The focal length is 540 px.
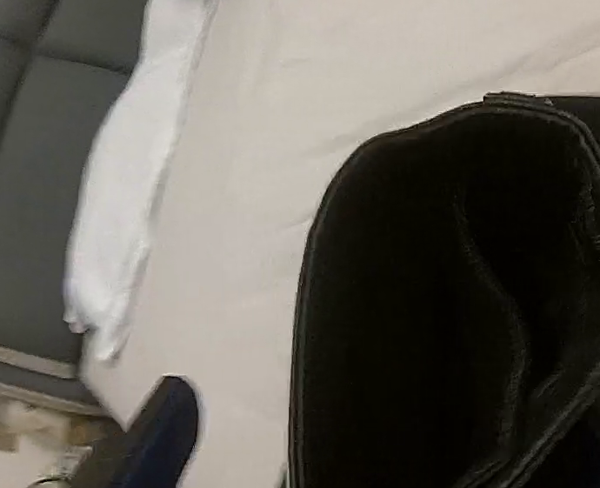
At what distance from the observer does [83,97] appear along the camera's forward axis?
1.749 metres

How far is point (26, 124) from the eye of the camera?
1648mm

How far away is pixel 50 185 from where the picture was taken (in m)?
1.641

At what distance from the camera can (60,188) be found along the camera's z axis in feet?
5.422

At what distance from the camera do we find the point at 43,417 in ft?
5.201

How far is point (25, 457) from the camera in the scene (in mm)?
1553

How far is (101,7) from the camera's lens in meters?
1.816
